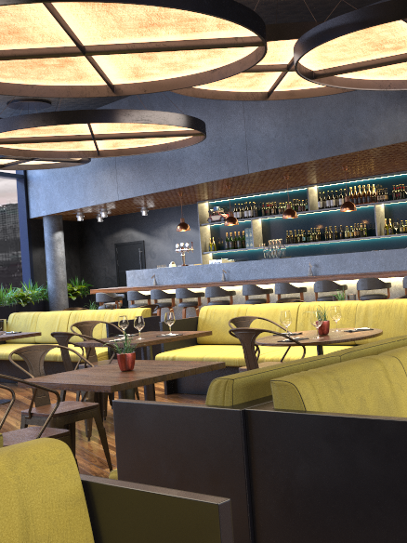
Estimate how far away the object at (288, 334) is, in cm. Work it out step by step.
Edge pixels: (272, 335), (304, 335)
True size ~ 26.1 cm
Apparent size = 304 - 272 = 32 px
Focal length ~ 820 px
Depth = focal length * true size / apparent size = 820 * 26.1 / 32 = 668.8 cm
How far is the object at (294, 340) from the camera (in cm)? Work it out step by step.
Edge pixels: (276, 340), (308, 339)
True size ~ 24.0 cm
Apparent size = sqrt((308 - 276)**2 + (340 - 339)**2) = 32 px
Depth = focal length * true size / apparent size = 820 * 24.0 / 32 = 615.0 cm
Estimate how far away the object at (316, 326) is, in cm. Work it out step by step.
Edge pixels: (310, 311), (319, 338)
True size ~ 21.4 cm
Apparent size = sqrt((319 - 310)**2 + (338 - 311)**2) = 28 px
Depth = focal length * true size / apparent size = 820 * 21.4 / 28 = 626.7 cm
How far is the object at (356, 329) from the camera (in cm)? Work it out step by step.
Edge pixels: (339, 329), (374, 329)
True size ~ 27.9 cm
Apparent size = 374 - 339 = 35 px
Depth = focal length * true size / apparent size = 820 * 27.9 / 35 = 653.7 cm
